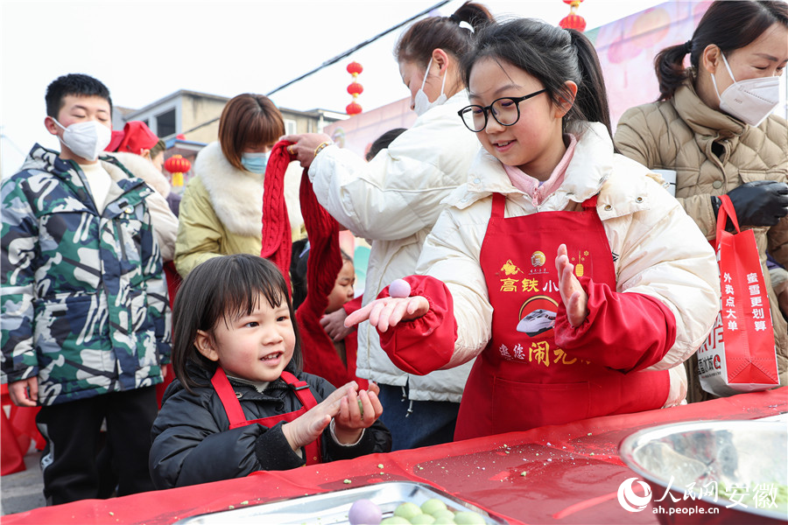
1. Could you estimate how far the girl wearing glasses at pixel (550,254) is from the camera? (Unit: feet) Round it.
6
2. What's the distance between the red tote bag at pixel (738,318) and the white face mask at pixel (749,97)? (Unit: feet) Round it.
2
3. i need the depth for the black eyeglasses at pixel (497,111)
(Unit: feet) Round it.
6
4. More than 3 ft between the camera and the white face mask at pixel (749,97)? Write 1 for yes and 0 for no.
1
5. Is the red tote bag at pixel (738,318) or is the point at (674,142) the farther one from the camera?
point at (674,142)
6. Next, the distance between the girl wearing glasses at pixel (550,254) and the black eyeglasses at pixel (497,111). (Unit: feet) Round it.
1
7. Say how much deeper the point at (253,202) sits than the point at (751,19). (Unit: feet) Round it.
3
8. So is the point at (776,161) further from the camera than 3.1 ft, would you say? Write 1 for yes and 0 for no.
1
